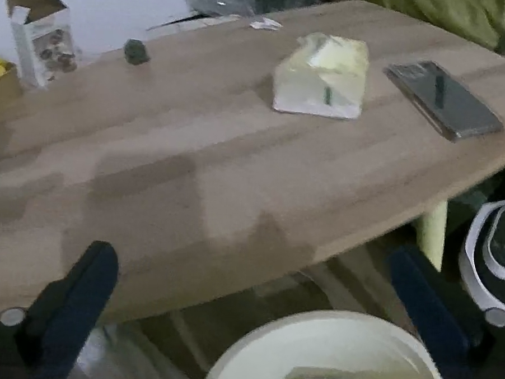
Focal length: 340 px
Listing them right to left as the camera sees them, which should I name first, the grey phone or the pale yellow wrapped pack?
the grey phone
Is it accurate to tell a viewer of this photo that the grey phone sits on the left side of the pale yellow wrapped pack?
no
